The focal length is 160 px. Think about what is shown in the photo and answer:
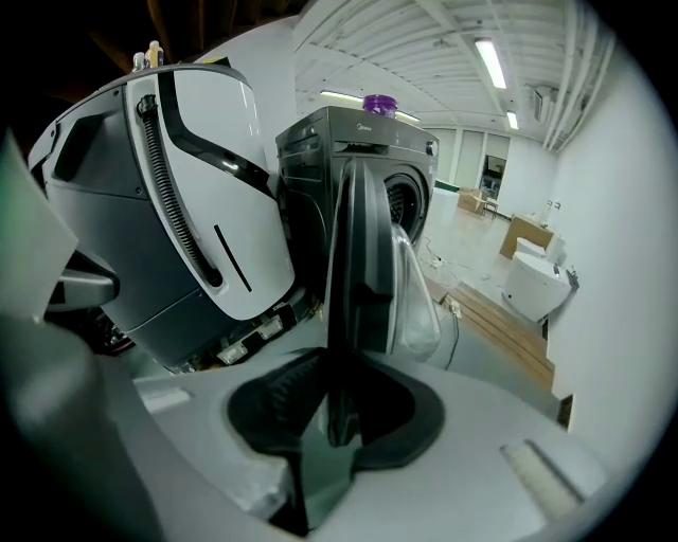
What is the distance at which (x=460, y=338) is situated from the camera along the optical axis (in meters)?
0.666

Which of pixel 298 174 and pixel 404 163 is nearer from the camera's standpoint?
pixel 404 163

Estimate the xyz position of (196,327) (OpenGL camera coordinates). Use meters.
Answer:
(-0.435, -0.174, -0.371)

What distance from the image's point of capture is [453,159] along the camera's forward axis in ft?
13.197

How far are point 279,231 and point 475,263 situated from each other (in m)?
2.251

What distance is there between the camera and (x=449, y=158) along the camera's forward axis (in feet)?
13.495

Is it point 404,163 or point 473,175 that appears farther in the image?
point 473,175

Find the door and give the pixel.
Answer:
[358, 248]

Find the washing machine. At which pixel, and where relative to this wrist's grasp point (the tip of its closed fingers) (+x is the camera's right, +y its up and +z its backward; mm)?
(313, 159), offset (-74, 389, -315)

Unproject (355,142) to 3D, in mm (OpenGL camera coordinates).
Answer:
(41, 343, -358)

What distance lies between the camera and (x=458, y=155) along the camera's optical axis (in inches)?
151.74

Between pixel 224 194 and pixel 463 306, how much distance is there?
1424mm

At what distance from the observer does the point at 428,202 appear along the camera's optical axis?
0.688 metres

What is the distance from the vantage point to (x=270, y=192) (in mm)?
472

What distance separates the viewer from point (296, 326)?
762 mm

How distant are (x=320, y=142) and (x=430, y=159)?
0.489 metres

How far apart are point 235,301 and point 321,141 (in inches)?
21.02

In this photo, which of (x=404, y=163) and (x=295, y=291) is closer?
(x=404, y=163)

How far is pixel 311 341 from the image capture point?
707 mm
